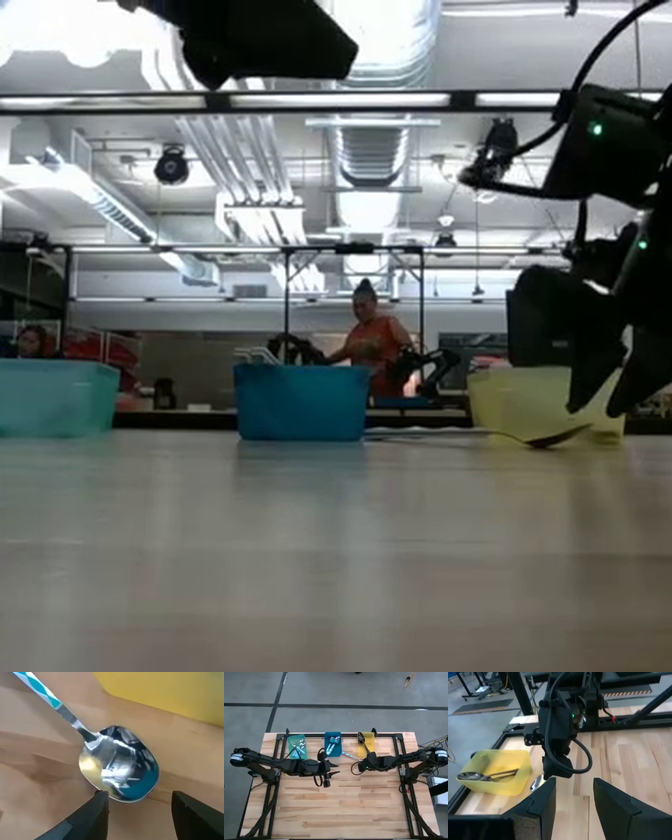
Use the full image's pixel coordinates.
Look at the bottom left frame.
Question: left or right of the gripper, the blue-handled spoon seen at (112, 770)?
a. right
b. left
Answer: b

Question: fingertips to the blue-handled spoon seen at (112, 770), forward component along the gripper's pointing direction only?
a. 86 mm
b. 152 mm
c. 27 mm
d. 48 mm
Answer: c

